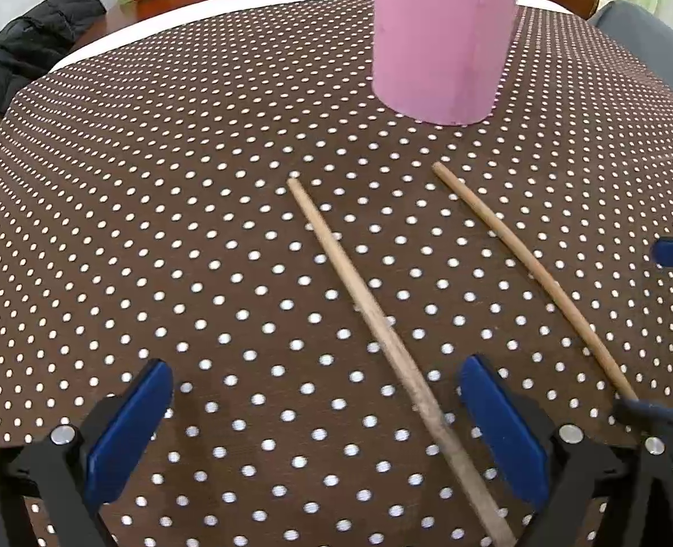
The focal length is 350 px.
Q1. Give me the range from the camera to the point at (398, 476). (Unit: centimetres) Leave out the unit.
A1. 9.5

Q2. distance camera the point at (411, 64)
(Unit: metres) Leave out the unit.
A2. 0.155

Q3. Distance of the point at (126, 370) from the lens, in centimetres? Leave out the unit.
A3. 11.0

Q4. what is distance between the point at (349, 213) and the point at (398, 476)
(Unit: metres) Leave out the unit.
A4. 0.102

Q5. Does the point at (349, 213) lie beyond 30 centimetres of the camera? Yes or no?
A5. No.

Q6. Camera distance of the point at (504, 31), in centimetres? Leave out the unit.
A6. 12.3

